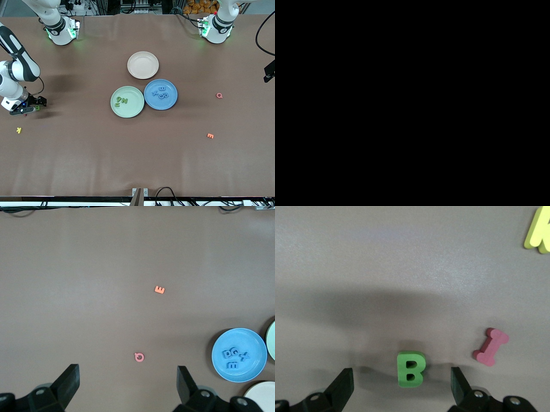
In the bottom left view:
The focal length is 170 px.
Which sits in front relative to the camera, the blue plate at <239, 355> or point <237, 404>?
point <237, 404>
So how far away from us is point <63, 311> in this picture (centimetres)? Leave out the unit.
61.7
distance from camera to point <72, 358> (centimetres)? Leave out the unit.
62.4
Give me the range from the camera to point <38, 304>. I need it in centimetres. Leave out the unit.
61.7
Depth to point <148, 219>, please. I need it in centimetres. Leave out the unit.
60.2
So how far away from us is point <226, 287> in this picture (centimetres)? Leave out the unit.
61.0
